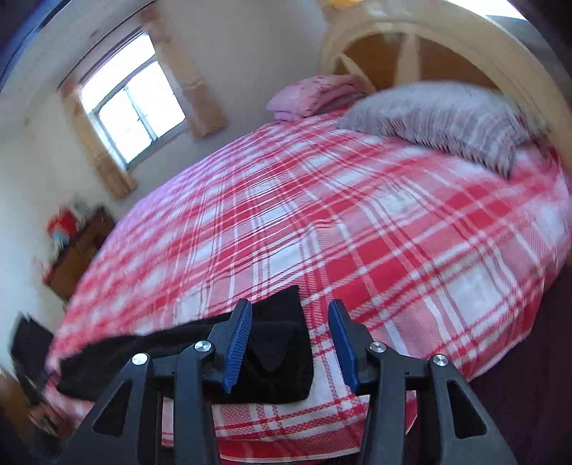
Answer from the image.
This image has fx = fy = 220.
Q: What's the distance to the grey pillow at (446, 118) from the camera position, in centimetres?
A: 30.4
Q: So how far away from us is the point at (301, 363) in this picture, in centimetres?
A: 15.8
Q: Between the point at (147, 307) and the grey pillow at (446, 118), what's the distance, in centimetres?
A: 71.3
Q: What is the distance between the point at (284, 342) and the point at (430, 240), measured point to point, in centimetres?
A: 16.9
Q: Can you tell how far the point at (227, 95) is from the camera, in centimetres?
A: 183.2
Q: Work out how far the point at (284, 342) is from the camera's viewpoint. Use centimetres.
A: 17.3
